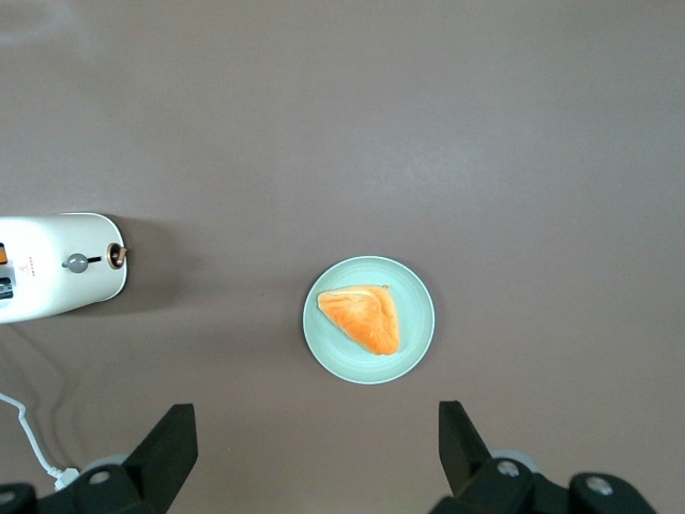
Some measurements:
how far between the point at [204, 42] and the point at [148, 73]
A: 48 millimetres
B: 98 millimetres
=> B
I'd like to know the distance between the point at [397, 452] and the point at [258, 231].
A: 623 millimetres
B: 424 millimetres
=> B
What's the distance from my viewpoint to the point at [495, 446]?
A: 2423 millimetres
B: 671 millimetres
C: 4604 millimetres
D: 1275 millimetres
=> B
Distance of the point at [345, 26] relative to the point at [495, 446]?
A: 351 millimetres
B: 699 millimetres
=> B
The point at [148, 73] is how far from the camera?
A: 616 millimetres
B: 1315 millimetres
=> A
Camera-to-point at [345, 26] range?
A: 320 millimetres
B: 2179 millimetres
C: 1149 millimetres
D: 606 millimetres
=> D
What's the depth to the point at [258, 231]?
A: 324 millimetres
B: 639 millimetres
=> B
